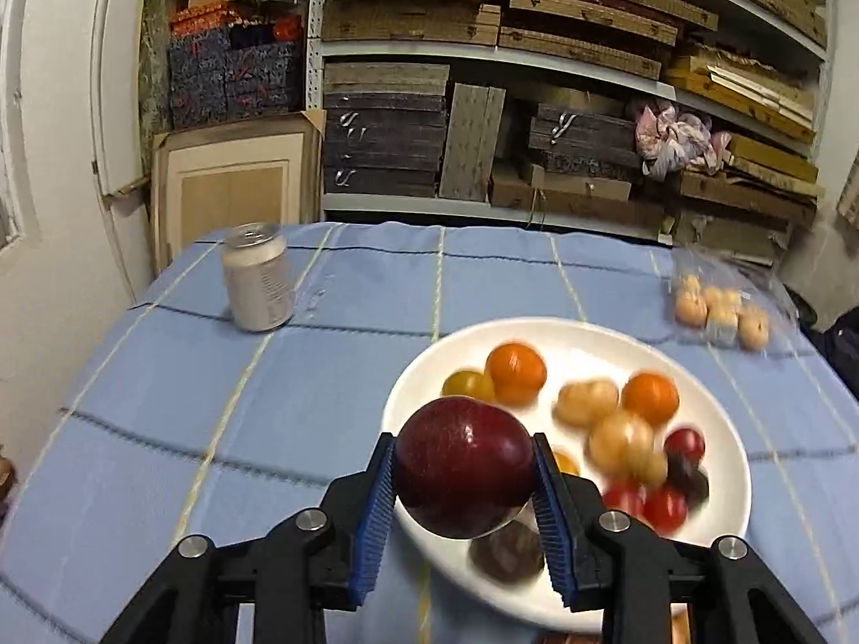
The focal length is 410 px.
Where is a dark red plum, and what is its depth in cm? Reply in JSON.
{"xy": [463, 467], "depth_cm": 9.3}
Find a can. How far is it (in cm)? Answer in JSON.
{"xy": [258, 278], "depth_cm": 32.0}
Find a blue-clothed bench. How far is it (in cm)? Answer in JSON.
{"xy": [131, 432], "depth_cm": 23.1}
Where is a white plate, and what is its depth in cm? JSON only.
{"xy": [735, 485], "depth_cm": 22.2}
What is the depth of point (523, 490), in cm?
9.9
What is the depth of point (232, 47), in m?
0.95
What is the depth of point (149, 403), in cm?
25.7
